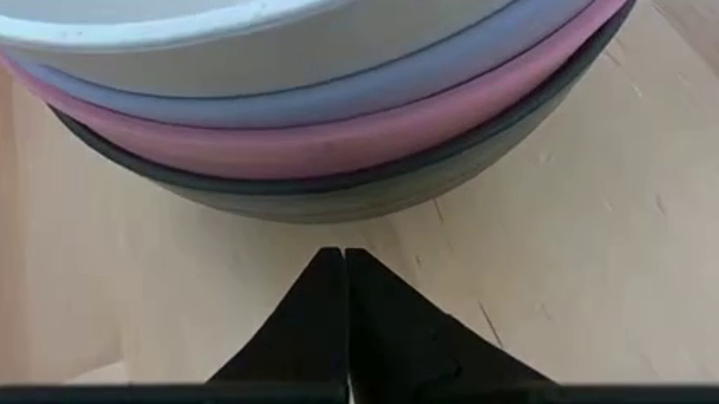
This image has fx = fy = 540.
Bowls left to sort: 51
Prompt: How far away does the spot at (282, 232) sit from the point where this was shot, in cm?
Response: It's about 17.2 cm away.

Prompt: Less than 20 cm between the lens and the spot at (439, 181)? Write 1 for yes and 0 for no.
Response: 1

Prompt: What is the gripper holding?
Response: Nothing

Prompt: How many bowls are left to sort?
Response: There are 51 bowls left to sort.

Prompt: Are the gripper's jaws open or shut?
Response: The gripper's jaws look shut, with their tips together.

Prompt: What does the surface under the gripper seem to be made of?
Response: It seems to be made of light-coloured wood.

